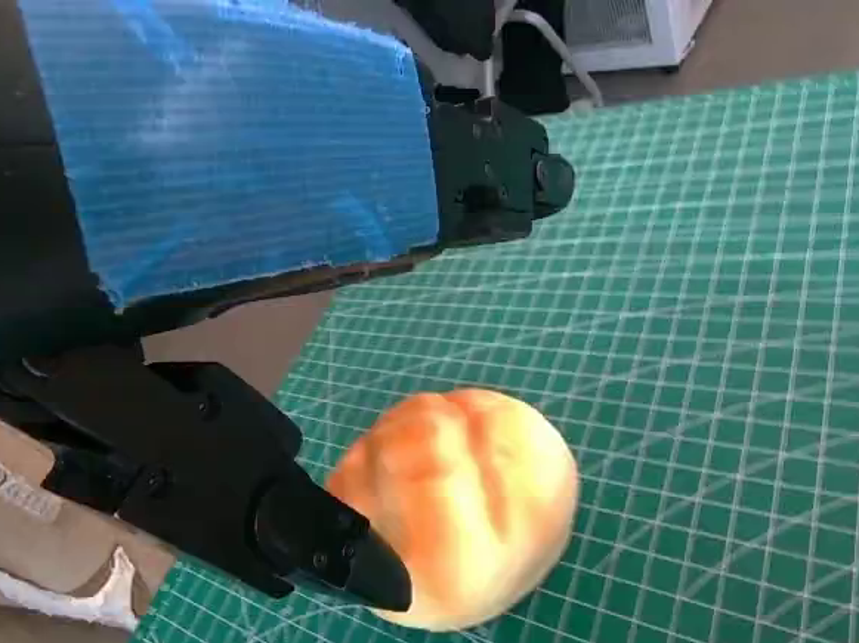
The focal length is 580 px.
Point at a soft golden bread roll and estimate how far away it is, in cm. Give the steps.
Pixel: (464, 479)
Edge pixels: (418, 395), (506, 610)
Size in pixels = √((506 - 418)² + (610 - 395)²) = 232 px
Real size ≈ 6.8 cm
Depth = focal length × real size / size in pixels = 580 × 6.8 / 232 = 17.0 cm
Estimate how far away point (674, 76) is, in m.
1.375
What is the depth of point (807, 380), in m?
0.178
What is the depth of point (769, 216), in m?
0.218
